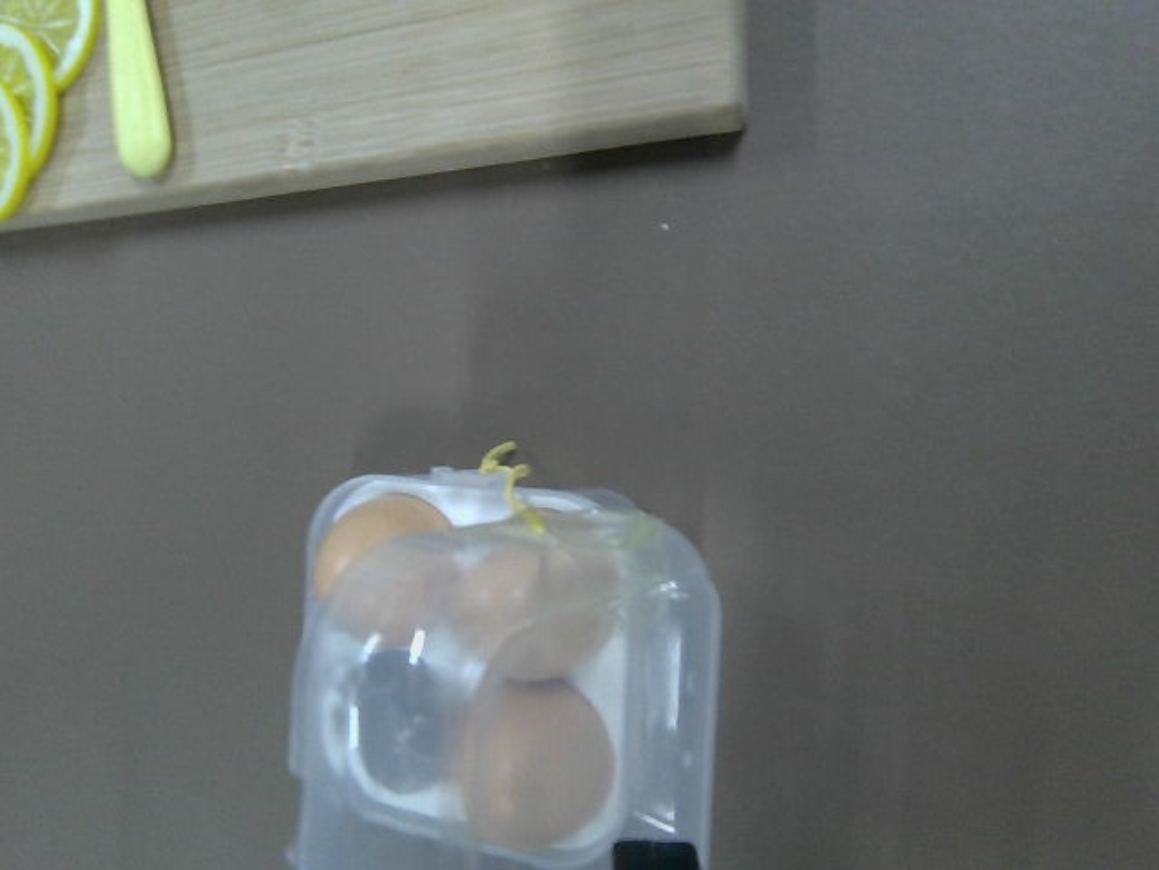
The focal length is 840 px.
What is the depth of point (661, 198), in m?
0.249
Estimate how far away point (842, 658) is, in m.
0.234
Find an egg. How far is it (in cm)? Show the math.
Position in the image: (536, 756)
Edge pixels: (455, 765), (614, 765)
Apparent span = 614 - 455 = 159 px
Real span: about 4.0 cm
Depth = focal length * real span / apparent span = 840 * 4.0 / 159 = 21.1 cm
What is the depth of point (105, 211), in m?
0.311
